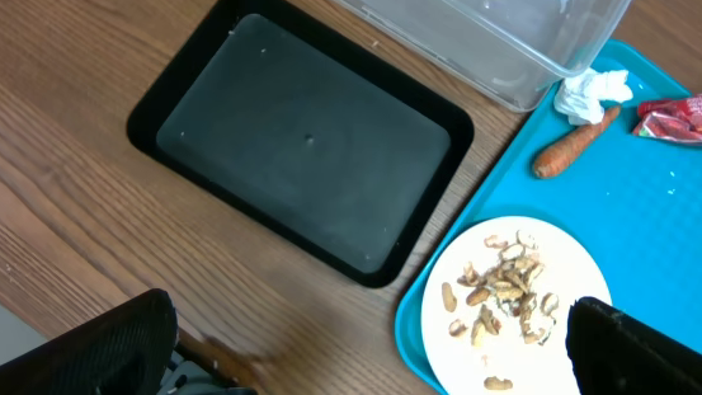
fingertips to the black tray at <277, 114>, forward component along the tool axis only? 0.310 metres
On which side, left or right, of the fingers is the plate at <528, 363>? right
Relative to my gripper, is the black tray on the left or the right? left
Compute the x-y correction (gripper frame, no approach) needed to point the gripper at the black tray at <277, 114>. 0.092 metres left, 0.058 metres down
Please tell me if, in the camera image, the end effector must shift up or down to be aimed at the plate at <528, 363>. down
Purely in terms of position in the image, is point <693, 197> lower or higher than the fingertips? higher
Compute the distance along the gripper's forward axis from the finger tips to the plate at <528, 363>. 0.193 metres
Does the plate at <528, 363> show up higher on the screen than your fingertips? no
